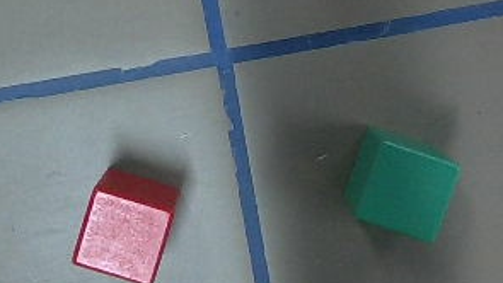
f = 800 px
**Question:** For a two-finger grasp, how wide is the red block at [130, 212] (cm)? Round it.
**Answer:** 5 centimetres.

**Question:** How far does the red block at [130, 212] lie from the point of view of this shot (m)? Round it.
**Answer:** 0.46 metres.

